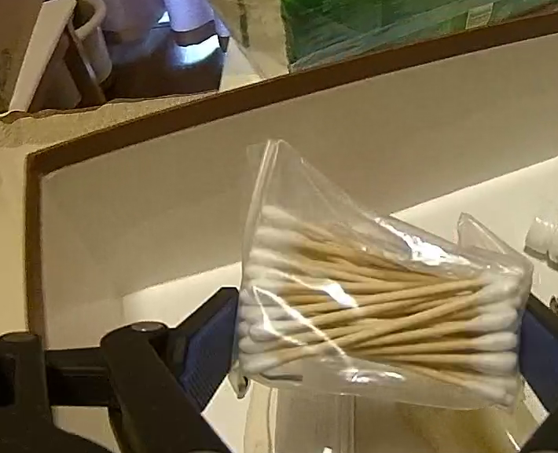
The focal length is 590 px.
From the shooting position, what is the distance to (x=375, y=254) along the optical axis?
14.4 centimetres

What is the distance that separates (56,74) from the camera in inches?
44.95

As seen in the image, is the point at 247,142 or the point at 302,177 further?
the point at 247,142

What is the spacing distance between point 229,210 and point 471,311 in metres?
0.18

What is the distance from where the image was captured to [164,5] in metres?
1.60

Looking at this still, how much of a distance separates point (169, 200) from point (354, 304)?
15.4cm

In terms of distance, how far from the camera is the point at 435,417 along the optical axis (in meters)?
0.25

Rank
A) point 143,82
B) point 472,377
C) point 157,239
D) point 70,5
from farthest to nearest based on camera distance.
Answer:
point 143,82 > point 70,5 > point 157,239 > point 472,377

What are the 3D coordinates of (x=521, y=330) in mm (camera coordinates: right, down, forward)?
(55, 25, 126)

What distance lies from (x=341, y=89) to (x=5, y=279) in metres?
0.60

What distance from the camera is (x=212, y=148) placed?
10.05 inches

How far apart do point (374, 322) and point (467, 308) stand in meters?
0.02

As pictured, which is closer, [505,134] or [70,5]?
[505,134]

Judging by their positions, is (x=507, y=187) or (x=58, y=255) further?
(x=507, y=187)

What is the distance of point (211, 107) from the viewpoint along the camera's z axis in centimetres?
23.9

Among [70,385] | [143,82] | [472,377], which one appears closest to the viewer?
[70,385]

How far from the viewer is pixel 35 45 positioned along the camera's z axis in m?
1.08

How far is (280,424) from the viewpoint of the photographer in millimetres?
271

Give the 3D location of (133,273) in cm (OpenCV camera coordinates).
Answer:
(-7.8, 2.6, 30.9)

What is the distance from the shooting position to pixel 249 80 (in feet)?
1.38

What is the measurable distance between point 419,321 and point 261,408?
0.538ft

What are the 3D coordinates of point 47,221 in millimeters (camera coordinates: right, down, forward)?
(-97, 0, 233)
